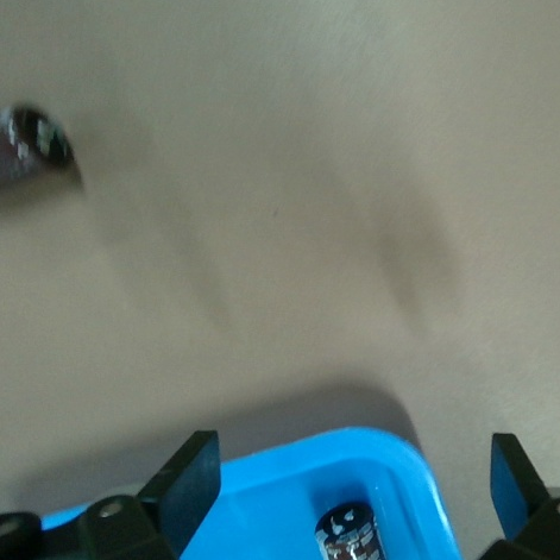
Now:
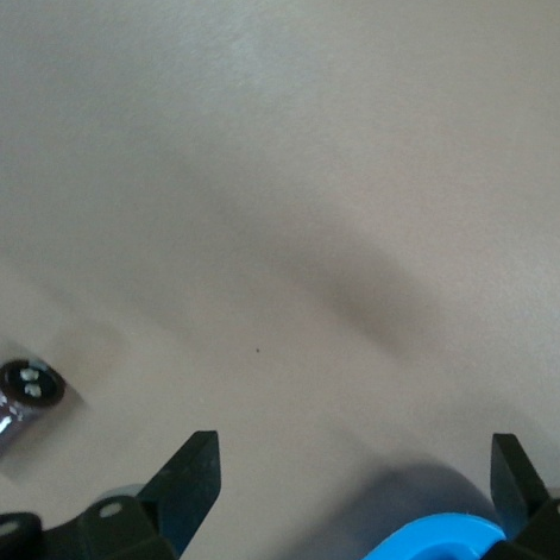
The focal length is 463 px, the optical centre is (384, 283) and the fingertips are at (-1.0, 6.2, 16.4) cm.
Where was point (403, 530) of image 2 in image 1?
[332, 435]
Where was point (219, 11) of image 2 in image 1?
out of view
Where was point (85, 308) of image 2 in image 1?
[128, 96]
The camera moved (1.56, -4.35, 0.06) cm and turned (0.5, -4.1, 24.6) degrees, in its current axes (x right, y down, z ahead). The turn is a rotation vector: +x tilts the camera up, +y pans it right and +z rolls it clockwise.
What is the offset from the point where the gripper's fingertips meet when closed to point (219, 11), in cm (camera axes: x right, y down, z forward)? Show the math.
In image 1: out of view, so can't triangulate
Estimated depth ≈ 20.1 cm
Right of the camera ≈ -7.3 cm
Down from the camera ≈ -12.0 cm
Offset = (right, down, depth) − fingertips = (-7.3, -12.0, 20.1) − (-1.0, 6.2, 16.4) = (-6.3, -18.2, 3.7) cm
Between the fingers? no
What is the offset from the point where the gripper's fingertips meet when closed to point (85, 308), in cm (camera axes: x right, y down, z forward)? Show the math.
In image 1: (128, 96)
Lens distortion: small
With the camera's turn undone = (128, 96) rotated by (-0.5, 4.1, -24.6) degrees = (119, 219)
Parallax in y = 219 − 308 = -89 px
Pixels from centre = 219 − 283 = -64 px
Depth = (focal length × move down − pixels from centre × move ahead) / parallax = (463 × (-4.35) − (-64) × 0.06) / (-89) = (-2014.05 − (-3.84)) / (-89) = -2010.21 / (-89) = 22.6 cm
Right of the camera ≈ -14.8 cm
Down from the camera ≈ 1.2 cm
Offset = (right, down, depth) − fingertips = (-14.8, 1.2, 22.6) − (-1.0, 6.2, 16.4) = (-13.8, -5.0, 6.2) cm
Between the fingers? no
